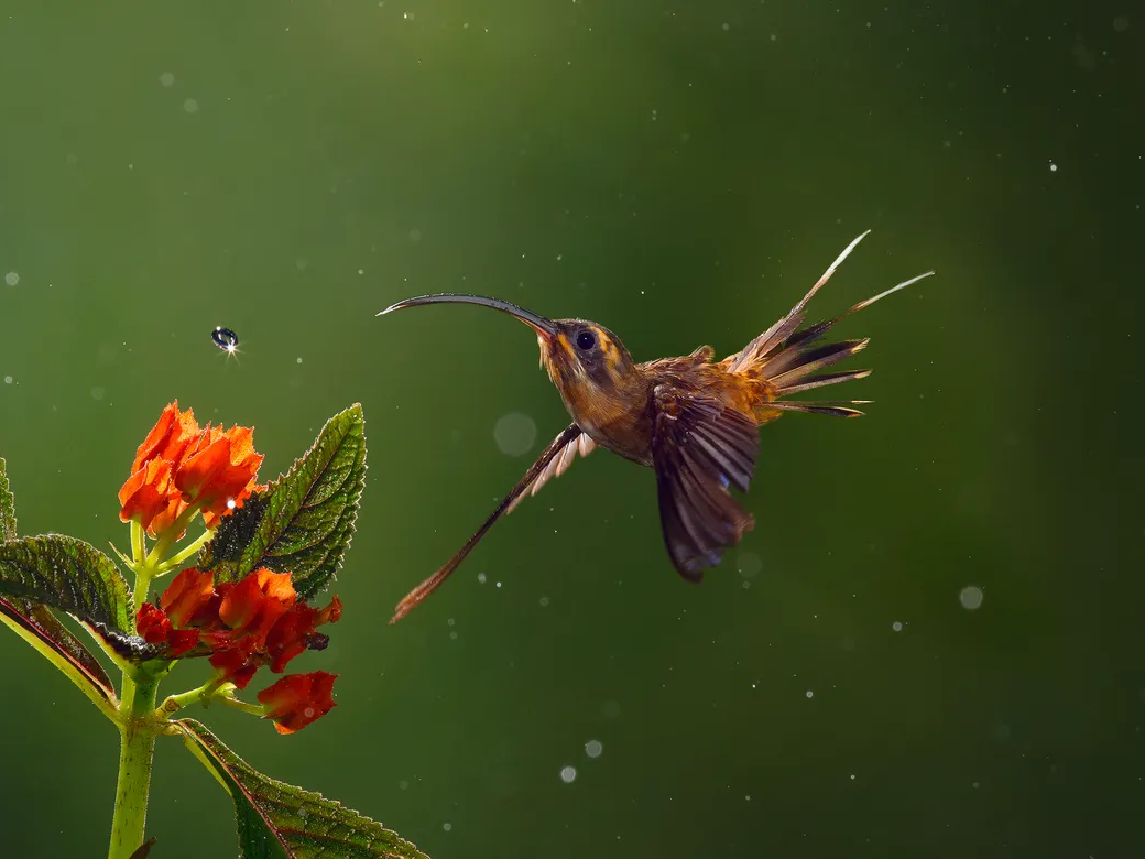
**From the camera's viewpoint, is the orange flower cluster at (247, 635) closer in than the surface at (745, 388)? Write 1 for yes and 0 for no.**
1

**How much distance separates the camera from the green leaf at (300, 513)? Answer in inches. Digits only.**
16.4

**So how far away from us is the surface at (587, 376) in this picture? Answer in inches. Digits only.**
21.3

**What is the distance between the camera and the surface at (227, 601)? Answer in inches. Digits only.**
15.1

**Say the depth of the surface at (298, 533). Answer in inches. Digits only.**
16.4

**If you stretched a string from the green leaf at (300, 513) straight to the orange flower cluster at (247, 635), how long would it be? Answer in inches. Digits only.**
1.6

**In three-dimensional space, how far apart are the surface at (587, 376) and the surface at (745, 388)? Answer in inches. Digits only.**
3.6

**what is distance between the surface at (227, 601) and the surface at (298, 533)
Answer in inches. Digits only.**
1.4

